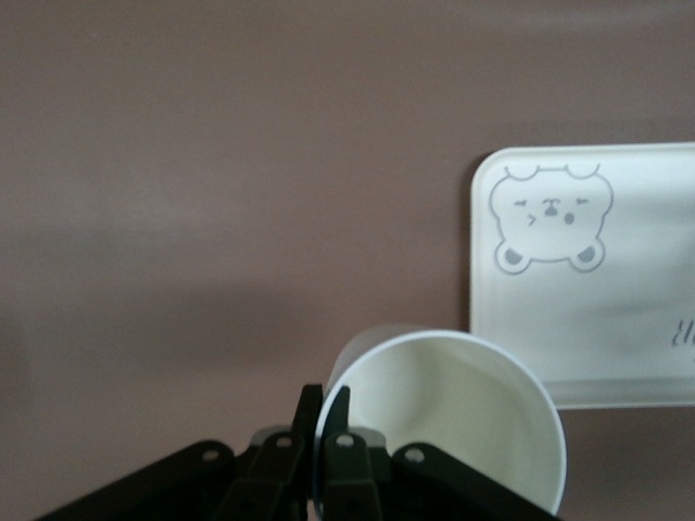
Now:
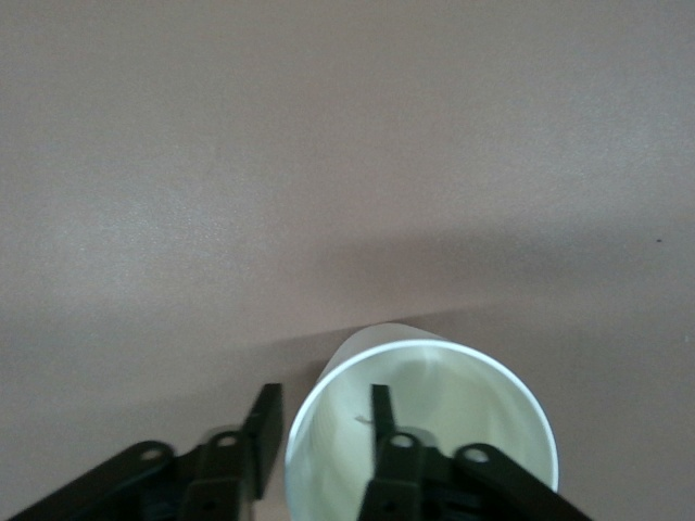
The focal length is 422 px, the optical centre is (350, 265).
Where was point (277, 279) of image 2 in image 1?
[138, 405]
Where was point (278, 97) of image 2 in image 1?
[143, 314]
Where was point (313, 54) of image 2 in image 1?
[162, 294]
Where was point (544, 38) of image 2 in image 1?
[287, 297]
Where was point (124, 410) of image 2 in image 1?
[56, 460]
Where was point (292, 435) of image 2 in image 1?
moved
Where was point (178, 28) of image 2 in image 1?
[93, 273]
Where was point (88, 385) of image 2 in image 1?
[38, 446]
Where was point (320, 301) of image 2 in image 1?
[160, 418]
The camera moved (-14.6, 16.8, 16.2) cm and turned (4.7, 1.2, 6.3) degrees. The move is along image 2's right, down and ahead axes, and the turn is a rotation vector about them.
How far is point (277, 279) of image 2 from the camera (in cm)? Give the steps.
Same point in image 1: (138, 405)
Lens distortion: small
Corrected for the turn = (138, 405) rotated by (-4.7, -1.2, -6.3) degrees = (139, 471)
Disparity in y = 471 - 279 = 192 px
Pixels from centre = 471 - 265 = 206 px
Depth = (focal length × move down - pixels from centre × move ahead) / disparity = (422 × 16.8 - 206 × 16.2) / 192 = (7089.6 - 3337.2) / 192 = 3752.4 / 192 = 19.5 cm
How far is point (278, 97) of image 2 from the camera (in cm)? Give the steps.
Same point in image 1: (143, 314)
Lens distortion: small
Corrected for the turn = (143, 314) rotated by (-4.7, -1.2, -6.3) degrees = (137, 374)
Disparity in y = 374 - 97 = 277 px
Pixels from centre = 374 - 265 = 109 px
Depth = (focal length × move down - pixels from centre × move ahead) / disparity = (422 × 16.8 - 109 × 16.2) / 277 = (7089.6 - 1765.8) / 277 = 5323.8 / 277 = 19.2 cm
